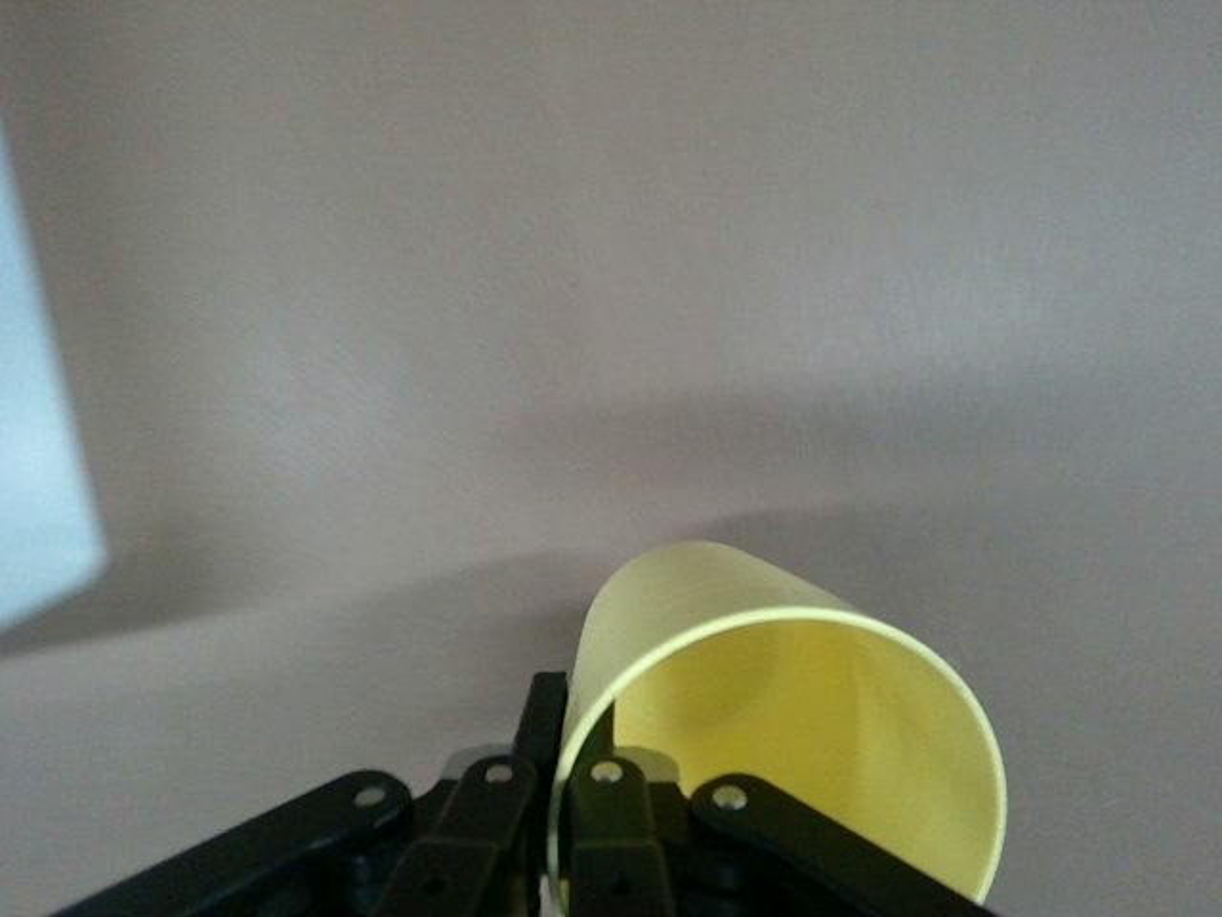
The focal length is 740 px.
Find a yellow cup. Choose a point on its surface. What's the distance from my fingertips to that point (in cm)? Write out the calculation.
Where the fingertips would meet: at (570, 746), depth ≈ 16.4 cm
Yellow cup: at (732, 667), depth ≈ 22.1 cm
Ahead = object depth - fingertip depth = 22.1 - 16.4 = 5.7 cm
Right of the fingertips ≈ 4.5 cm
Down from the fingertips ≈ -0.2 cm
Total distance = √(ahead² + right² + down²) = √(5.7² + 4.5² + (-0.2)²) = 7.3 cm
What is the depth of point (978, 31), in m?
0.261
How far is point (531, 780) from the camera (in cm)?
11.7
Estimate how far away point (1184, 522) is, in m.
0.280
